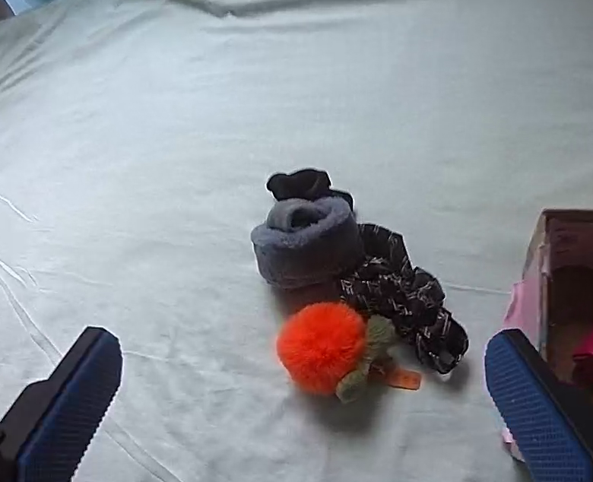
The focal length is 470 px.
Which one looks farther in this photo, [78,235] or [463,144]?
[78,235]

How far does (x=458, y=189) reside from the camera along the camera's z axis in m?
0.410

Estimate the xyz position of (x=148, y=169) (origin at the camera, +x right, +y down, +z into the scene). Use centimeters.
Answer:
(-17.2, -8.2, 52.0)

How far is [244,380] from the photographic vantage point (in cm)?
39.9

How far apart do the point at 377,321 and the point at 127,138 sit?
0.388 metres

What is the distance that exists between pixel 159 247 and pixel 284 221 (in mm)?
177

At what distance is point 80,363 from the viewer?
0.094m

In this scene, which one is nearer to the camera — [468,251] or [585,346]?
[585,346]

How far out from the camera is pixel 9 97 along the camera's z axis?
685 mm

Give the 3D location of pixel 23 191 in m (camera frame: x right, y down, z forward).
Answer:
(-0.382, -0.064, 0.573)

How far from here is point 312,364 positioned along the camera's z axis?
0.333 metres

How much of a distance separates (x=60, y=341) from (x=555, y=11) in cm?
69.1

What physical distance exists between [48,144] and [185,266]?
12.85 inches

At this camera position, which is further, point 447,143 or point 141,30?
point 141,30

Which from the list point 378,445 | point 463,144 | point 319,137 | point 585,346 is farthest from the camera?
point 319,137

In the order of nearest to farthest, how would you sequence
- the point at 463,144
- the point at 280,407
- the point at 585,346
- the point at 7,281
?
the point at 585,346 < the point at 280,407 < the point at 463,144 < the point at 7,281

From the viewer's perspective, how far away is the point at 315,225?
0.357m

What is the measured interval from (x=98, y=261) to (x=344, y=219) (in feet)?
0.950

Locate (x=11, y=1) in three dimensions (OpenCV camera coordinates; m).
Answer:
(-0.796, -0.649, 0.992)

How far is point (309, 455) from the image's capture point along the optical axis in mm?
357

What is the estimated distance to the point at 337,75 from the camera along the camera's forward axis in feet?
1.635

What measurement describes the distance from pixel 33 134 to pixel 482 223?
0.624 m

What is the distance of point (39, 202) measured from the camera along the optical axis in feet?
1.816
